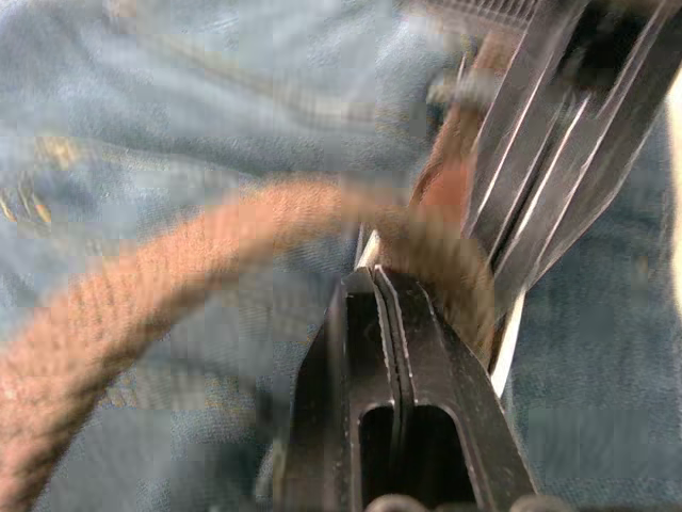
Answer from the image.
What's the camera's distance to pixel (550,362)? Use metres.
0.108 metres

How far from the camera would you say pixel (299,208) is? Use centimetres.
6.6 centimetres

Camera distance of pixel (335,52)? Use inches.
8.0 inches

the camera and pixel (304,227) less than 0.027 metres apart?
no

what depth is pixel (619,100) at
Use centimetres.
8.0 centimetres

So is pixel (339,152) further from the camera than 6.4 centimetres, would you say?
yes

